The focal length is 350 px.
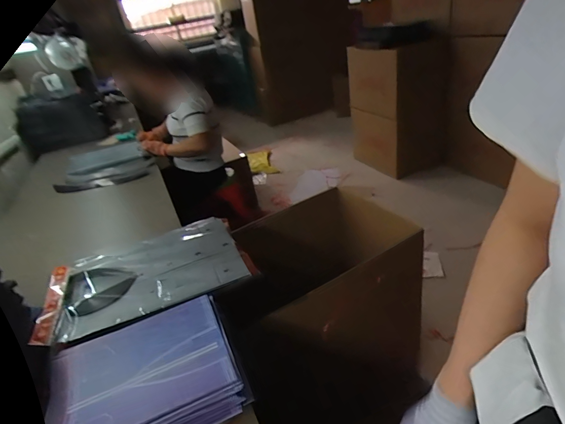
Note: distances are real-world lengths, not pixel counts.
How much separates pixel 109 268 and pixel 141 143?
1.382 metres

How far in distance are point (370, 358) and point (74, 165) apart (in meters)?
1.949

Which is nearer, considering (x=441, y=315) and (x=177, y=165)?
(x=441, y=315)

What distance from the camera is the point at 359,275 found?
903mm

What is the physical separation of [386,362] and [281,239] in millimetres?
517

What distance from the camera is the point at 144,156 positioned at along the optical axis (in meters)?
1.812

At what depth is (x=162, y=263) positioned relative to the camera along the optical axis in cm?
85.7

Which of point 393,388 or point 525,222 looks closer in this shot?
point 525,222

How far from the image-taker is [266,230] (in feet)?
3.988

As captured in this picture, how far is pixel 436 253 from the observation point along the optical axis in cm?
190.9

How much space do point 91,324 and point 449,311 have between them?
136.8 centimetres

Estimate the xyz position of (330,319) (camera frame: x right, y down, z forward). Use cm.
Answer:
(12.2, 27.6, 89.7)

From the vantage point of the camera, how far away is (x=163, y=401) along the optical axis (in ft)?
1.668

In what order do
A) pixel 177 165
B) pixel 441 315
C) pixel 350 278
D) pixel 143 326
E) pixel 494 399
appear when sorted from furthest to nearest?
pixel 177 165 → pixel 441 315 → pixel 350 278 → pixel 143 326 → pixel 494 399

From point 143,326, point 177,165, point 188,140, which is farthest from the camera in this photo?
point 177,165

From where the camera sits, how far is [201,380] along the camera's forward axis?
0.534 m

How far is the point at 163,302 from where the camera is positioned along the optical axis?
2.406 ft

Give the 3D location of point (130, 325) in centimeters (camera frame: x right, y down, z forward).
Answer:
(-29.2, 21.8, 67.3)

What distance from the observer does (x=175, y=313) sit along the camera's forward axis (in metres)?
0.674

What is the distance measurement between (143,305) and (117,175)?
115.5 cm

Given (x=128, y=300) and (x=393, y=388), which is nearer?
(x=128, y=300)

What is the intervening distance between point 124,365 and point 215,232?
0.421 meters

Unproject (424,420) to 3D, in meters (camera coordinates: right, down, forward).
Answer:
(0.164, 0.239, 0.402)
